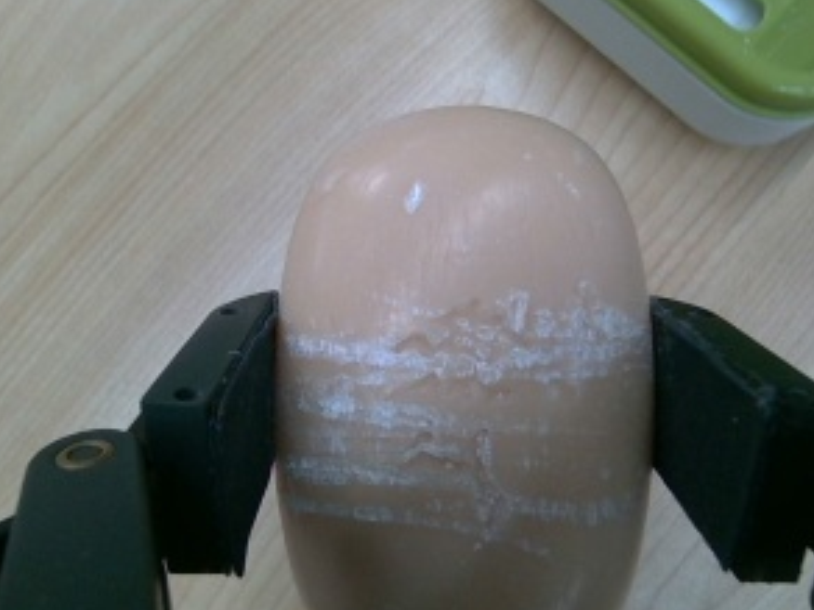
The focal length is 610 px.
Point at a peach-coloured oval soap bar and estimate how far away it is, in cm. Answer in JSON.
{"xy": [464, 380], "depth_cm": 7.4}
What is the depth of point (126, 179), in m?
0.17
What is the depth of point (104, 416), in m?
0.17
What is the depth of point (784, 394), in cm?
6.5
